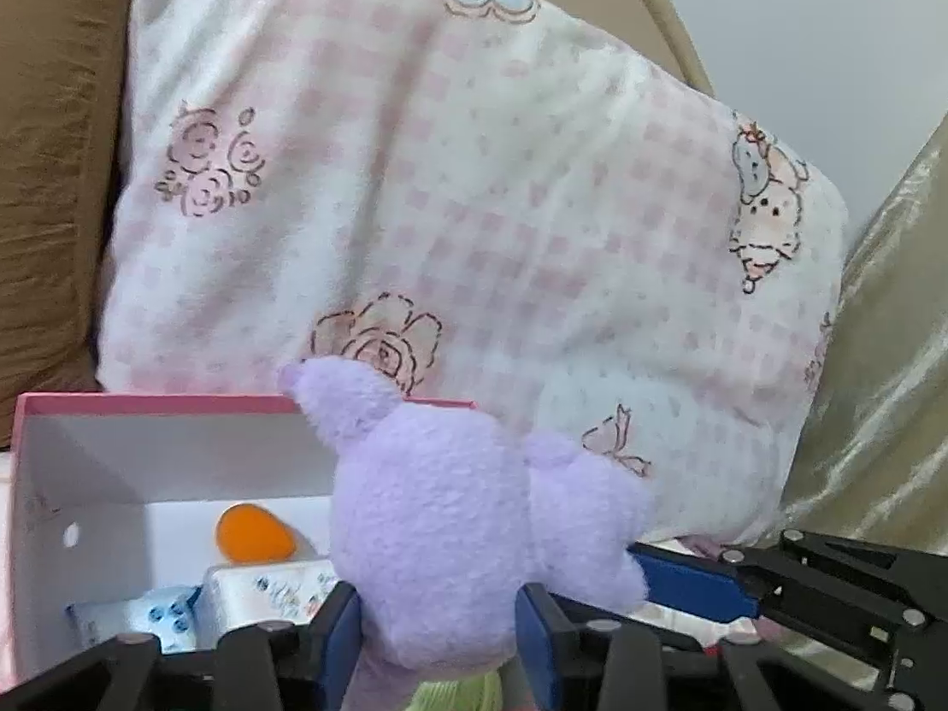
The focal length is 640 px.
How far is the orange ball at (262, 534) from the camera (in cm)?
41.0
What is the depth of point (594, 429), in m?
0.49
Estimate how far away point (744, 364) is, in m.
0.51
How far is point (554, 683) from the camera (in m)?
0.10
